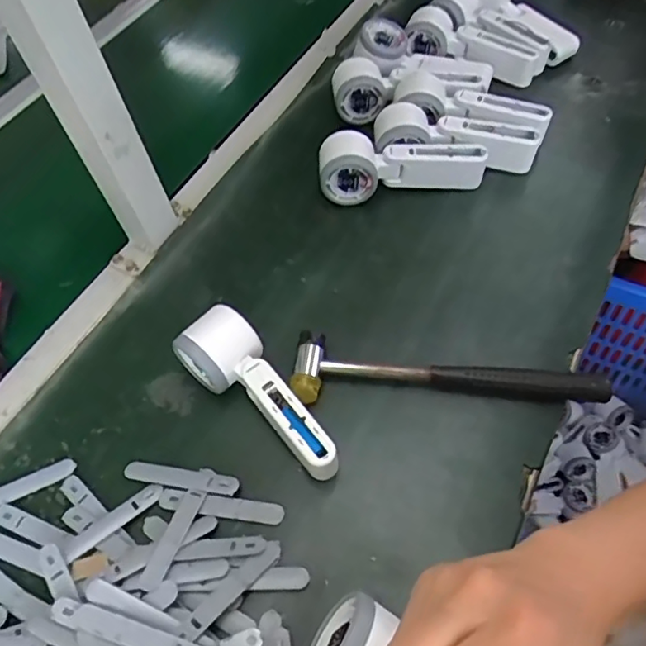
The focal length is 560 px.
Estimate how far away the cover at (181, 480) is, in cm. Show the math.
Edge pixels: (125, 469), (239, 486)
Actual span across the line of sight ≈ 8.8 cm
Span in the image = sqrt((239 - 125)^2 + (486 - 469)^2) = 115 px
Distance = focal length * actual span / span in the image = 560 * 8.8 / 115 = 42.9 cm
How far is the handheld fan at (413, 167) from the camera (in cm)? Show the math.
Edge pixels: (318, 167), (485, 167)
Actual span across the line of sight ≈ 16.9 cm
Span in the image = 485 - 318 = 167 px
Distance = focal length * actual span / span in the image = 560 * 16.9 / 167 = 56.7 cm
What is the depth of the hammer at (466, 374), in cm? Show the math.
Edge pixels: (297, 355), (607, 401)
Actual span across the line of sight ≈ 25.8 cm
Span in the image = sqrt((607 - 297)^2 + (401 - 355)^2) = 313 px
Distance = focal length * actual span / span in the image = 560 * 25.8 / 313 = 46.2 cm
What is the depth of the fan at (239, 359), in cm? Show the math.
Edge pixels: (191, 324), (338, 470)
Actual span across the line of sight ≈ 16.2 cm
Span in the image = sqrt((338 - 191)^2 + (470 - 324)^2) = 207 px
Distance = focal length * actual span / span in the image = 560 * 16.2 / 207 = 43.8 cm
